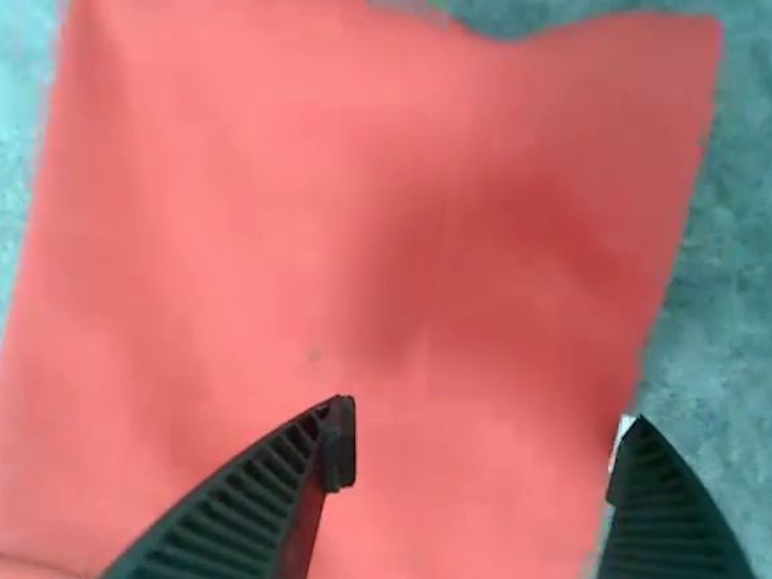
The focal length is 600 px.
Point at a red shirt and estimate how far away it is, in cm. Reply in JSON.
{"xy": [360, 237], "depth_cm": 14.6}
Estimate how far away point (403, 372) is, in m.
0.15
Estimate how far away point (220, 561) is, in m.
0.08
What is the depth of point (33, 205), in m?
0.17
